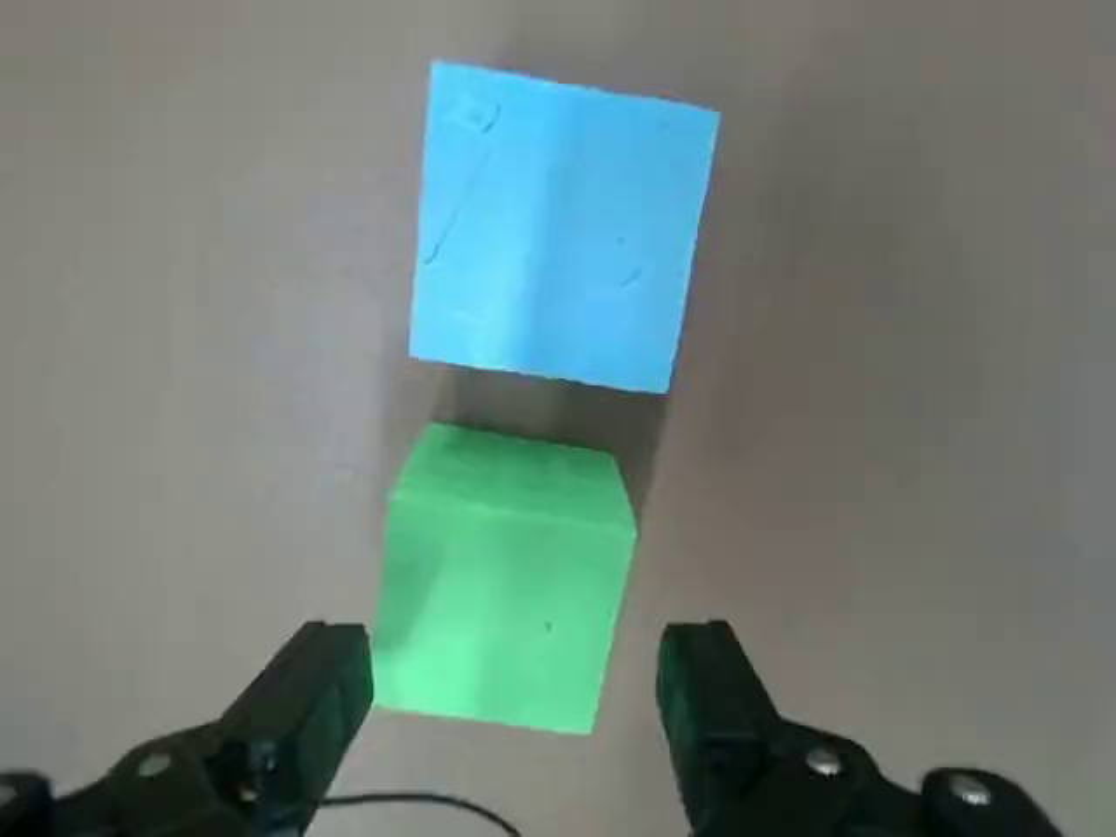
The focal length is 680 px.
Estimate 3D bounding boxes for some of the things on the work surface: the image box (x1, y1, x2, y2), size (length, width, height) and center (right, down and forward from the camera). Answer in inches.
- green cube: [373, 424, 636, 734], [2.5, 2.3, 2.2], [-0.6, 1.6, 7.7] in

